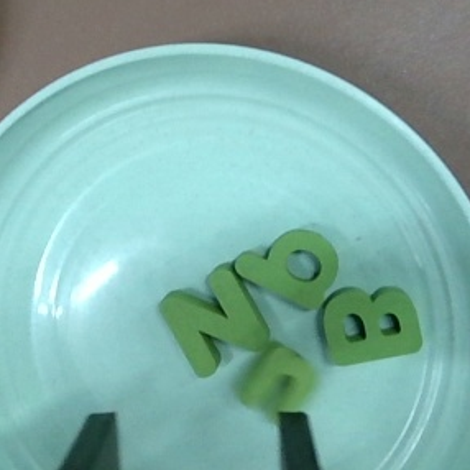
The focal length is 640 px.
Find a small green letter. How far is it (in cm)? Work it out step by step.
Location: (368, 327)
Opposite edges: (323, 331), (416, 314)
Size in the image = √((416 − 323)² + (331 − 314)²) = 95 px
Actual size ≈ 3.1 cm
Distance = focal length × actual size ÷ size in the image = 640 × 3.1 ÷ 95 = 20.9 cm
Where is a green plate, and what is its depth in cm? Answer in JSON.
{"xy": [163, 160], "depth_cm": 22.3}
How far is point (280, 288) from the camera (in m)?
0.21
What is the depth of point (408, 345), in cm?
21.0
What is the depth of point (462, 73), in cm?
21.2
